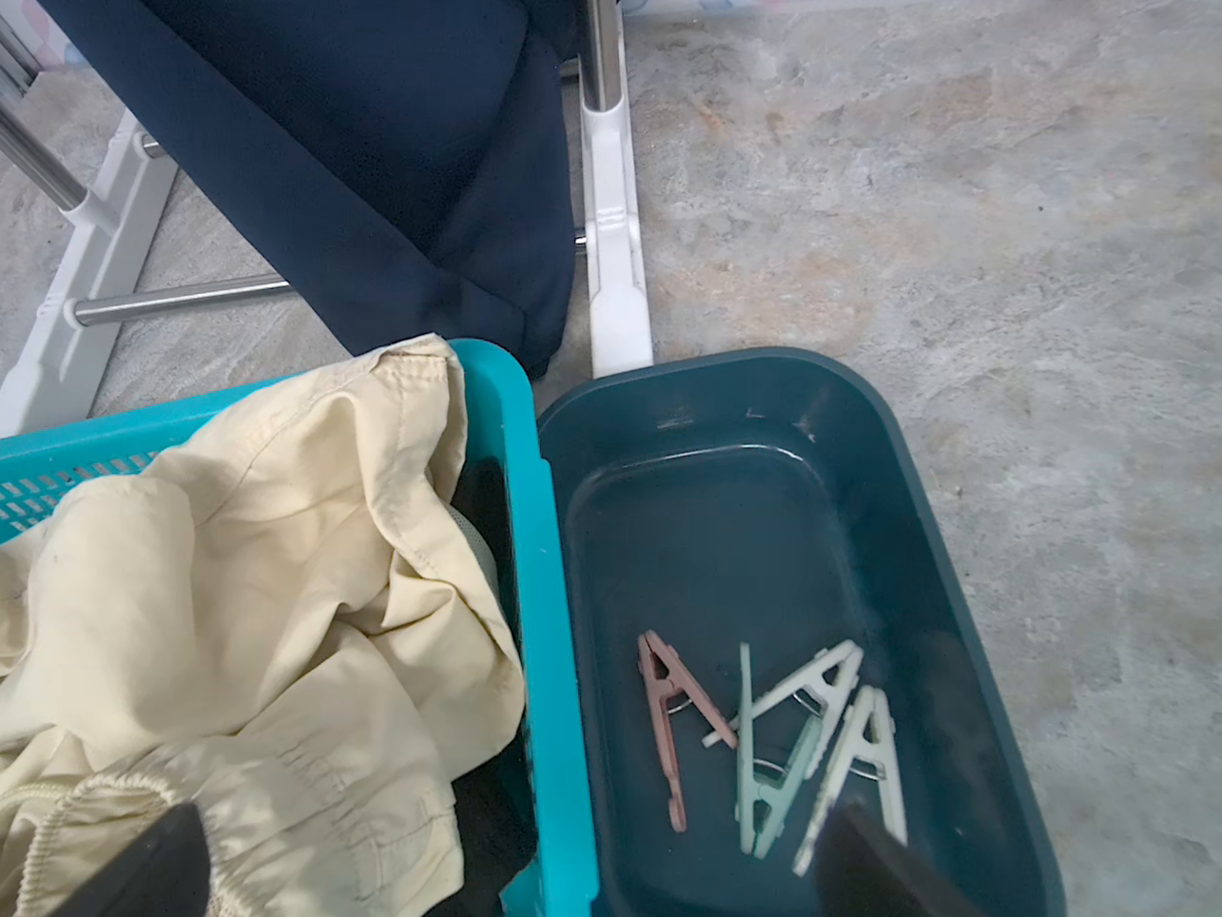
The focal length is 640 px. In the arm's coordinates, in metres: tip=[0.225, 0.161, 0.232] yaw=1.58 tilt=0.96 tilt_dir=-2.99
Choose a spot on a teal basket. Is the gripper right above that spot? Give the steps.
Teal basket: pixel (502, 419)
Going straight down, the gripper lands at: (633, 839)
Gap right in the image ≈ -0.039 m
Gap up in the image ≈ 0.148 m
Image right, in the arm's axes = (cos(yaw), sin(yaw)) = (cos(1.58), sin(1.58)) = (-0.009, 1.000)
Image up, in the arm's axes = (-sin(yaw), cos(yaw)) = (-1.000, -0.009)
Move = gap right * image right + gap up * image up = -0.039 * (-0.009, 1.000) + 0.148 * (-1.000, -0.009) = (-0.148, -0.040) m
Target = tip + move = (0.225, 0.161) + (-0.148, -0.040) = (0.077, 0.121) m
Distance to move = sqrt((-0.148)^2 + (-0.040)^2) = 0.153 m
Lined up (within 0.02 m)? 0.153 >= 0.02, so no
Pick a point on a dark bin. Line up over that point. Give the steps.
Dark bin: pixel (882, 535)
Going straight down, the gripper lands at: (633, 839)
Gap right in the image ≈ 0.121 m
Gap up in the image ≈ 0.113 m
Image right, in the arm's axes = (cos(yaw), sin(yaw)) = (cos(1.58), sin(1.58)) = (-0.009, 1.000)
Image up, in the arm's axes = (-sin(yaw), cos(yaw)) = (-1.000, -0.009)
Move = gap right * image right + gap up * image up = 0.121 * (-0.009, 1.000) + 0.113 * (-1.000, -0.009) = (-0.114, 0.120) m
Target = tip + move = (0.225, 0.161) + (-0.114, 0.120) = (0.111, 0.281) m
Distance to move = sqrt((-0.114)^2 + 0.120^2) = 0.166 m
Lined up to begin with (within 0.02 m)? 0.166 >= 0.02, so no
